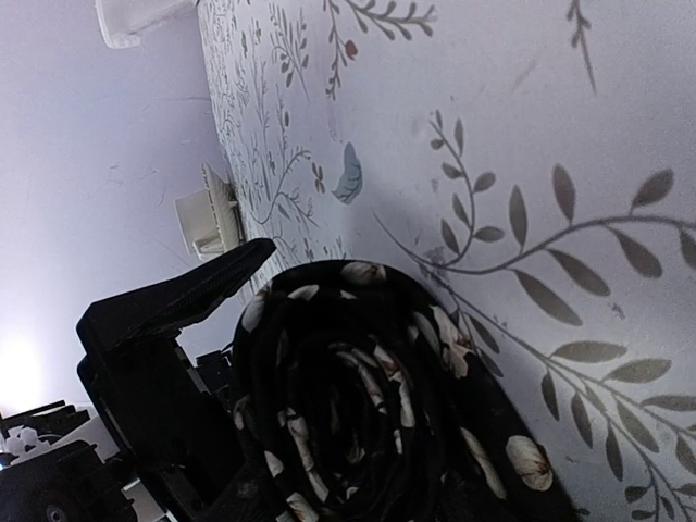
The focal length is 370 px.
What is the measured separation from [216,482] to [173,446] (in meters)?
0.024

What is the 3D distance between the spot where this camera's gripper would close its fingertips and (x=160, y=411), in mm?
86

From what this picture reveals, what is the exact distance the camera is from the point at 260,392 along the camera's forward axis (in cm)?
8.0

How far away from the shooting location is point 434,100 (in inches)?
2.38

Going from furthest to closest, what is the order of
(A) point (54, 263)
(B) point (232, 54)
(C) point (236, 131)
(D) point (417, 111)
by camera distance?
(A) point (54, 263) → (C) point (236, 131) → (B) point (232, 54) → (D) point (417, 111)

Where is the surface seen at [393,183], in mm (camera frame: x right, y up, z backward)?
(10, 17, -84)

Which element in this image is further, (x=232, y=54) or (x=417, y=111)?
(x=232, y=54)

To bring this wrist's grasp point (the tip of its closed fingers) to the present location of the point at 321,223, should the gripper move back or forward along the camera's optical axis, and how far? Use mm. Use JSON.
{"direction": "forward", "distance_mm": 54}

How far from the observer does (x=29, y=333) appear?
1.925ft

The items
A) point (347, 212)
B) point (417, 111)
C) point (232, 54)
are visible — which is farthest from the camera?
point (232, 54)

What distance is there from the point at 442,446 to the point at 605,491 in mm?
34

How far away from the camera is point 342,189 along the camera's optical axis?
11.4cm

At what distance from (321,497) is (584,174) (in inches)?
3.23

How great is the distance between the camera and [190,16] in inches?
19.91

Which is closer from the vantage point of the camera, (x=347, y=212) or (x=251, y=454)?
(x=251, y=454)

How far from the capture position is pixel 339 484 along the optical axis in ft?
0.253

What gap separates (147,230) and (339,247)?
0.625 metres

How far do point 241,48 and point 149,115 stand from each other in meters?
0.461

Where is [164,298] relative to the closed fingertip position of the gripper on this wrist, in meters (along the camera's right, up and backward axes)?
(-0.069, 0.038, -0.030)

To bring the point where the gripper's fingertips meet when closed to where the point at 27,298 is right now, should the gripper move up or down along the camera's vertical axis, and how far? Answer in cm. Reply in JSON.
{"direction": "down", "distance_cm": 3.0}

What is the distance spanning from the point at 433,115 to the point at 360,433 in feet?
0.240

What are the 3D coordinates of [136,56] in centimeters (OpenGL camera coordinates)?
(-36.7, 34.8, -50.1)

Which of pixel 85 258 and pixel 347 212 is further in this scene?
pixel 85 258

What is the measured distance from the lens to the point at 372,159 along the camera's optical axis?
0.294 ft

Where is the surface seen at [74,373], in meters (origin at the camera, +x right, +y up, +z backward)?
(-0.632, -0.264, -0.663)

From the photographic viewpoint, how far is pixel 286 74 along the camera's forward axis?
135mm

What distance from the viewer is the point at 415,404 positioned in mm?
71
